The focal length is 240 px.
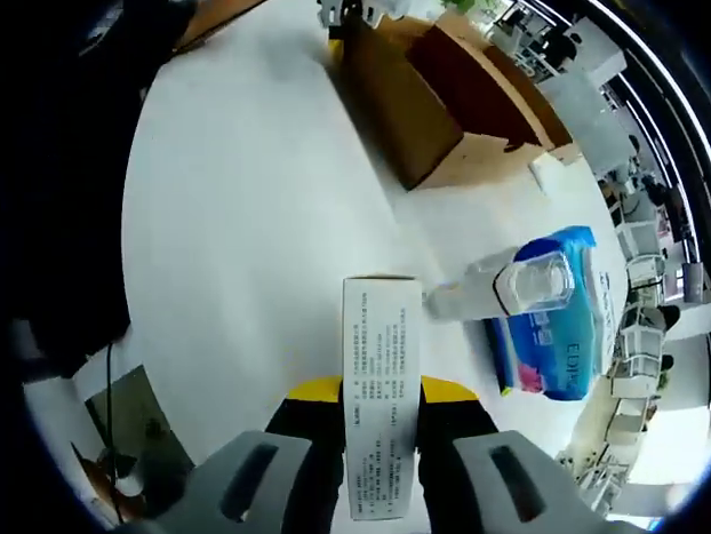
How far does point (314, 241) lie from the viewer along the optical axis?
19.6cm

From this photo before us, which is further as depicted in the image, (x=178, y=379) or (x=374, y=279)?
(x=178, y=379)

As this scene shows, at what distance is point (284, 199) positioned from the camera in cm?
19.7

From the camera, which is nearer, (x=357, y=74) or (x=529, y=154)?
(x=529, y=154)

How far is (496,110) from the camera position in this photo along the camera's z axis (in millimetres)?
230

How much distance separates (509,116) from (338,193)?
248 millimetres

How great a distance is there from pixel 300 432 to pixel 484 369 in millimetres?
217

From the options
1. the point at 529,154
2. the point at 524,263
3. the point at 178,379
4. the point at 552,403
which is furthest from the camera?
the point at 552,403

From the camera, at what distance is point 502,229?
25.8 centimetres

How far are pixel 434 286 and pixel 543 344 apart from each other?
0.377 feet

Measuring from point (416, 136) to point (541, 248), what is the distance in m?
0.141

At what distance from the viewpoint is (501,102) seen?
0.218m

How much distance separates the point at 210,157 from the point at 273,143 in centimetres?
6.6

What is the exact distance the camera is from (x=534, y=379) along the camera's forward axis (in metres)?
0.157

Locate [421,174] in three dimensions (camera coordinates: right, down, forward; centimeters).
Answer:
(5.9, -8.5, 20.2)

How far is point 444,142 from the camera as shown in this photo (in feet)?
0.533

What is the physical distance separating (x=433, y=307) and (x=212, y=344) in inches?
7.27

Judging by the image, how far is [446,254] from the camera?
0.225 m

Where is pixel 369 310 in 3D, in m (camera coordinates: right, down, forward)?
(0.005, 0.016, 0.089)

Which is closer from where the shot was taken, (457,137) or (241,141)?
(457,137)

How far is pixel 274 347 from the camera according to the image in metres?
0.169

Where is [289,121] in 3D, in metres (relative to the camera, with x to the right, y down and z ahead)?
(-0.073, -0.156, 0.218)

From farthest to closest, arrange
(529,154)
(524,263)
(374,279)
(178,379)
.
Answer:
(529,154) → (178,379) → (524,263) → (374,279)
